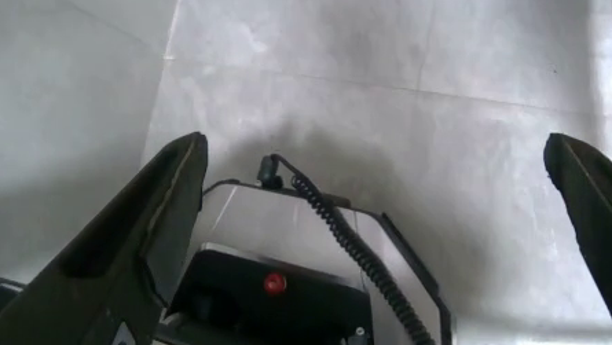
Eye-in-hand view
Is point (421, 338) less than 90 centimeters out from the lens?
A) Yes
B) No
A
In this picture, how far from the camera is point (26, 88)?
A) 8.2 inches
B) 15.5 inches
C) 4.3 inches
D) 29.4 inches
D
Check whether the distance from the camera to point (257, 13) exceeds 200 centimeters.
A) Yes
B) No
B
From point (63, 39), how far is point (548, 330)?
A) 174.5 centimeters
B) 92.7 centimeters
B
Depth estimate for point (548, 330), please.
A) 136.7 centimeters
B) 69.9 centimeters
B
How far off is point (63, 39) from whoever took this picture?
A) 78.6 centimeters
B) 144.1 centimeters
A
